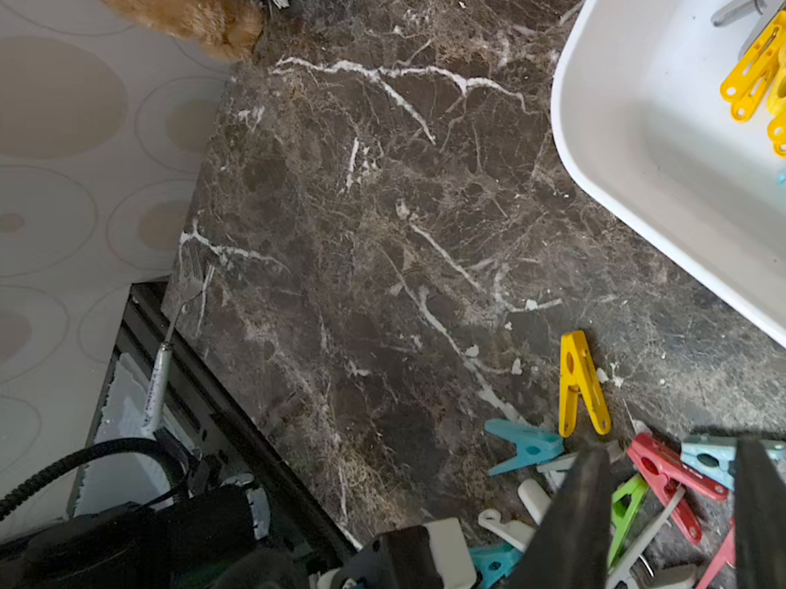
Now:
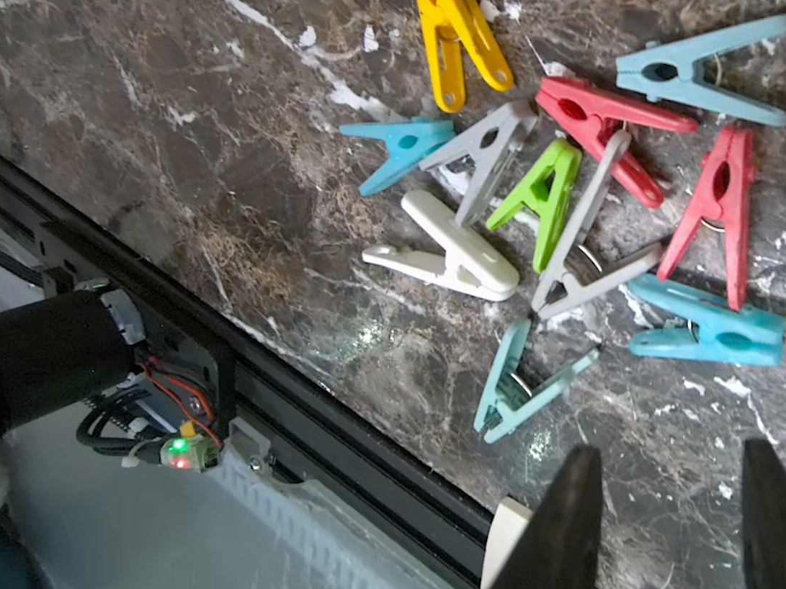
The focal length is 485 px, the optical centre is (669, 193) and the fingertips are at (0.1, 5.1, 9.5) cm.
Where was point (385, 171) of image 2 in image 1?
[511, 463]
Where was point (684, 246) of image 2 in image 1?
[715, 574]
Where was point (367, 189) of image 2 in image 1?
[494, 471]
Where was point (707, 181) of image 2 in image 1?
[732, 537]
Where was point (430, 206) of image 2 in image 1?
[534, 491]
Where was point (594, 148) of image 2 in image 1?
[661, 495]
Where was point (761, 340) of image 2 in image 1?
out of view
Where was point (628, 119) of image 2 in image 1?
[685, 482]
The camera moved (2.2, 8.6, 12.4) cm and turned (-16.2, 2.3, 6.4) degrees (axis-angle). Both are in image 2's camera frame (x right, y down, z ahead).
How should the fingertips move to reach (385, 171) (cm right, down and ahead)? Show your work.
In image 1: (511, 463)
Lens distortion: small, but non-square pixels can throw off triangulation
Estimated depth ≈ 20.2 cm
Right of the camera = (x − centre x) × depth / focal length = (385 − 669) × 20.2 / 485 = -11.8 cm
Down from the camera = (y − centre y) × depth / focal length = (171 − 193) × 20.2 / 485 = -0.9 cm
From the fingertips = (right, down, depth) − fingertips = (-11.8, -0.9, 20.2) − (0.1, 5.1, 9.5) = (-11.9, -6.0, 10.7) cm
Would the fingertips close on that exact spot? no
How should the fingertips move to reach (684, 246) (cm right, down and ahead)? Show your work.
In image 1: (715, 574)
Lens distortion: small, but non-square pixels can throw off triangulation
Estimated depth ≈ 16.1 cm
Right of the camera ≈ 0.5 cm
Down from the camera ≈ 1.6 cm
From the fingertips = (right, down, depth) − fingertips = (0.5, 1.6, 16.1) − (0.1, 5.1, 9.5) = (0.4, -3.5, 6.6) cm
Would the fingertips close on that exact spot? no
